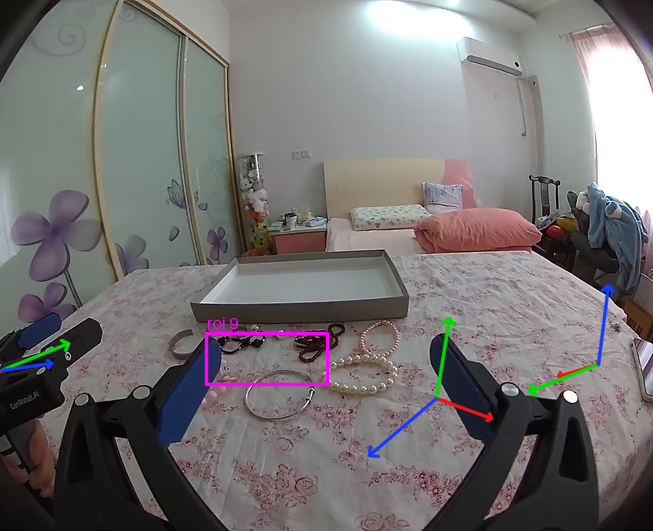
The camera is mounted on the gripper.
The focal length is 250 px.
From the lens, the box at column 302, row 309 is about 33.6 cm away.
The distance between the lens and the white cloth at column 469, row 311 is 33.0 cm.
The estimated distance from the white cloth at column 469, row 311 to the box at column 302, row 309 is 24.7 cm.
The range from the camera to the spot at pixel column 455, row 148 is 211.4 cm.
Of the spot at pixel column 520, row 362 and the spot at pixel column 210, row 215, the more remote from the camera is the spot at pixel column 210, row 215.
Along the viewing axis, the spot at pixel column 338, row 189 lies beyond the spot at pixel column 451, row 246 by 109.3 cm.
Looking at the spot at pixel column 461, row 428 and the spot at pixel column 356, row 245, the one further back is the spot at pixel column 356, row 245.
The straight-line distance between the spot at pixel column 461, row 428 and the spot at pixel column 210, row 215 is 204.5 cm.
